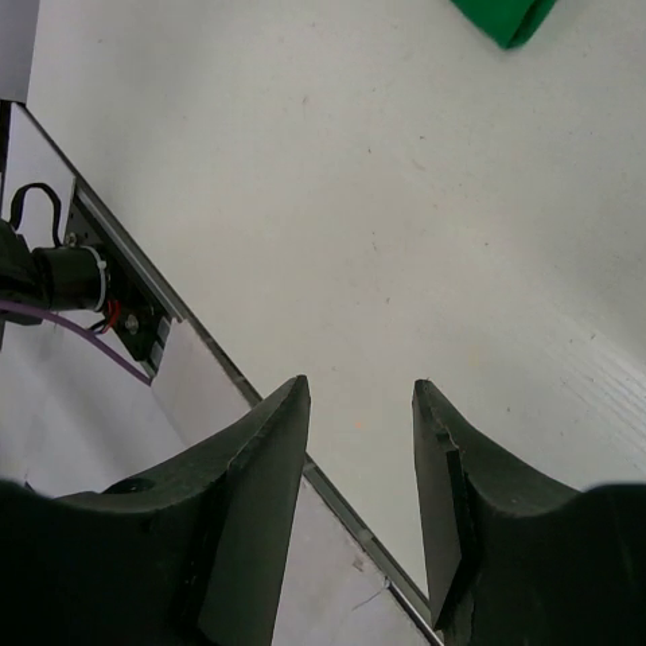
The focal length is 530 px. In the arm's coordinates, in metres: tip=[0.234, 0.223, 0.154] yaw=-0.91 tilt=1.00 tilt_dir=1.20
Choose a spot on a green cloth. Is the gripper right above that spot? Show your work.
Green cloth: at (509, 26)
Spot straight below the gripper: (548, 347)
Gap right in the image: about -0.018 m
Gap up in the image: about 0.152 m
Image right, in the arm's axes = (cos(yaw), sin(yaw)) = (cos(-0.91), sin(-0.91)) = (0.614, -0.790)
Image up, in the arm's axes = (-sin(yaw), cos(yaw)) = (0.790, 0.614)
Move = gap right * image right + gap up * image up = -0.018 * (0.614, -0.790) + 0.152 * (0.790, 0.614) = (0.109, 0.108) m
New position = tip + move = (0.234, 0.223) + (0.109, 0.108) = (0.343, 0.331) m
Length of the move = sqrt(0.109^2 + 0.108^2) = 0.153 m
Lined up (within 0.02 m)? 0.153 >= 0.02, so no
